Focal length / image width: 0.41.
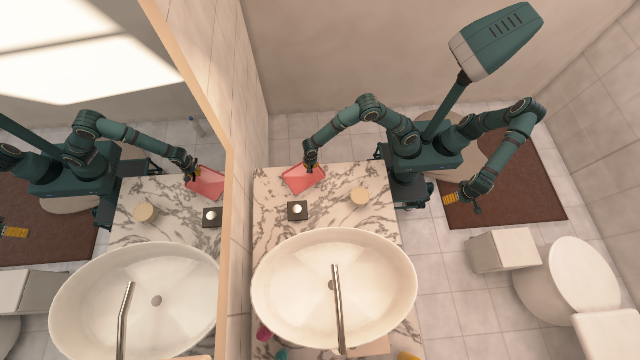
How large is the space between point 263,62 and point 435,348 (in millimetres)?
2519

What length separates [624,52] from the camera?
2.09 meters

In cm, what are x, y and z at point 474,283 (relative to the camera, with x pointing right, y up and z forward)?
(122.0, -81.7, 218.5)

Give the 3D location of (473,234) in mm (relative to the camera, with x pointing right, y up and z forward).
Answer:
(1300, -461, 2344)

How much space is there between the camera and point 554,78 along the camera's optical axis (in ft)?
8.78

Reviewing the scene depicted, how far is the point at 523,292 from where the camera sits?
204.0 cm

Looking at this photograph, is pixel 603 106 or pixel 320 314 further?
pixel 603 106

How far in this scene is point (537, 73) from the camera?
260.0 centimetres

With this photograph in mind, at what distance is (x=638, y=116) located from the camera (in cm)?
203.0

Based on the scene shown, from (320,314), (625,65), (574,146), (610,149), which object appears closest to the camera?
(320,314)

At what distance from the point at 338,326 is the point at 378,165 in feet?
3.11

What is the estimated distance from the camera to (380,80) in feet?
8.22

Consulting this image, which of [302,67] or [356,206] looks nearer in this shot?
[356,206]

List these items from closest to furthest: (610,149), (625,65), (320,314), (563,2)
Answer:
(320,314), (563,2), (625,65), (610,149)

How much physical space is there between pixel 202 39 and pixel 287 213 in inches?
34.56

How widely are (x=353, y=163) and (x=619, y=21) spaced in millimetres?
2403

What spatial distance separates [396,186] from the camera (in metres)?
1.97

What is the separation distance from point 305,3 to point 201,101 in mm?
1377

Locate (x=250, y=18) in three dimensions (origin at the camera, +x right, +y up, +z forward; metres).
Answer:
(-0.468, 1.088, 1.865)

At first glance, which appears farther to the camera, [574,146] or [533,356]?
[574,146]

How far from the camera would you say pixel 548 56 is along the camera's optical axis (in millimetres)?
2414

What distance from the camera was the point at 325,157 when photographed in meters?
2.62

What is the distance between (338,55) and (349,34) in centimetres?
19.8
